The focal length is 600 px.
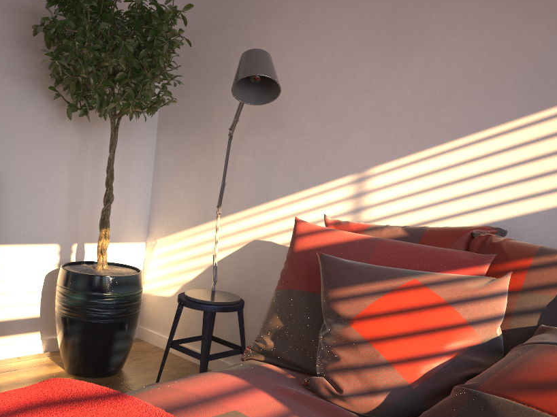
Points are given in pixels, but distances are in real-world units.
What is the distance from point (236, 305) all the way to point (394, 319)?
1.27 metres

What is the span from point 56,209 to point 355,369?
2186 mm

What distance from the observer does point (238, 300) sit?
2.94 metres

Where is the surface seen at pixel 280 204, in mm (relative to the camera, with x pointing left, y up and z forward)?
(-11, 20, 3068)

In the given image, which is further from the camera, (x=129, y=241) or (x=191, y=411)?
(x=129, y=241)

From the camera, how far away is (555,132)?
7.38 feet

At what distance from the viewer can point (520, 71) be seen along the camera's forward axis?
2339mm

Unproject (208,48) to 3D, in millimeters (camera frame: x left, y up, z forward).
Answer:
(400, 904, 3445)

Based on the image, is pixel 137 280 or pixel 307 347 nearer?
pixel 307 347

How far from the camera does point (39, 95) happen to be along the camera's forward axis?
123 inches

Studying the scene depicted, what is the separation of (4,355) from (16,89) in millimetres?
1388

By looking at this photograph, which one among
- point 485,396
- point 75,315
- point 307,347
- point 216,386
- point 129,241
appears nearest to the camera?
point 485,396

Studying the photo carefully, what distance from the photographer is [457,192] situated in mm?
2478

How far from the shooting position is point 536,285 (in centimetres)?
191

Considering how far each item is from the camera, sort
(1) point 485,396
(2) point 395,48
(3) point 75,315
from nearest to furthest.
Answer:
(1) point 485,396
(2) point 395,48
(3) point 75,315

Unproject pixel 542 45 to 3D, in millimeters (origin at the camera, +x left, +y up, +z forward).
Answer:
(-971, 598, 2293)

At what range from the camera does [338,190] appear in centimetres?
285

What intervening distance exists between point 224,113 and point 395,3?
1105mm

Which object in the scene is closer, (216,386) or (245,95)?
(216,386)

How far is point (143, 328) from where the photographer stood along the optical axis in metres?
3.74

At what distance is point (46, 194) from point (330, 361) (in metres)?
2.09

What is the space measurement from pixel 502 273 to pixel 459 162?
2.04ft

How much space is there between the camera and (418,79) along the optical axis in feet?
8.56
